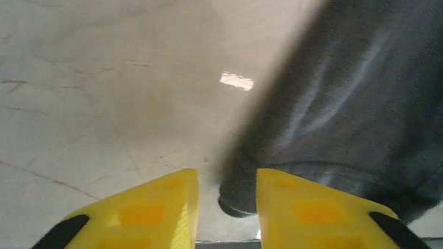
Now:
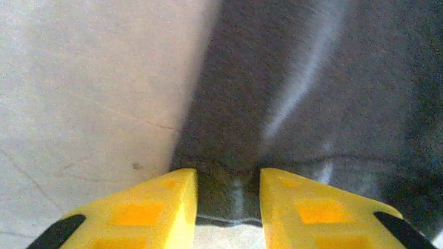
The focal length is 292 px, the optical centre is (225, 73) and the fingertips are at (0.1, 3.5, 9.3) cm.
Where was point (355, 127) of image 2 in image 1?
[356, 145]
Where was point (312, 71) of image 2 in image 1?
[342, 102]
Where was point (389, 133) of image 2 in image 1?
[380, 152]
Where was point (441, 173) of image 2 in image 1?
[411, 186]
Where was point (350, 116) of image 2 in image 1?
[355, 136]
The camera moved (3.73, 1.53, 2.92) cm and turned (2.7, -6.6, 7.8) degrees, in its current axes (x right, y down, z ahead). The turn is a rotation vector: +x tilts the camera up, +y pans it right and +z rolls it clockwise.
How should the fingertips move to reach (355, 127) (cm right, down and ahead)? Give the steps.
Same point in image 1: (356, 145)
Lens distortion: small
Corrected for the turn = (356, 145) rotated by (-2.7, 6.6, -7.8) degrees = (411, 143)
Parallax in x = 411 - 355 = 56 px
Pixels from centre = 411 - 225 = 186 px
Depth = (focal length × move right - pixels from centre × move ahead) / parallax = (292 × 3.73 - 186 × 2.92) / 56 = (1089.16 - 543.12) / 56 = 546.04 / 56 = 9.8 cm
Right of the camera = (x - centre x) × depth / focal length = (355 - 225) × 9.8 / 292 = 4.4 cm
Down from the camera = (y - centre y) × depth / focal length = (127 - 73) × 9.8 / 292 = 1.8 cm
Offset = (right, down, depth) - fingertips = (4.4, 1.8, 9.8) - (0.1, 3.5, 9.3) = (4.3, -1.7, 0.5) cm
Would the fingertips close on that exact spot? maybe
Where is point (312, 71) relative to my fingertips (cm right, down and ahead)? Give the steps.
Same point in image 1: (342, 102)
Lens distortion: small
Corrected for the turn = (342, 102) rotated by (-2.7, 6.6, -7.8) degrees = (388, 98)
Parallax in x = 388 - 312 = 76 px
Pixels from centre = 388 - 225 = 163 px
Depth = (focal length × move right - pixels from centre × move ahead) / parallax = (292 × 3.73 - 163 × 2.92) / 76 = (1089.16 - 475.96) / 76 = 613.2 / 76 = 8.1 cm
Right of the camera = (x - centre x) × depth / focal length = (312 - 225) × 8.1 / 292 = 2.4 cm
Down from the camera = (y - centre y) × depth / focal length = (71 - 73) × 8.1 / 292 = -0.1 cm
Offset = (right, down, depth) - fingertips = (2.4, -0.1, 8.1) - (0.1, 3.5, 9.3) = (2.3, -3.6, -1.2) cm
Would the fingertips close on that exact spot? no
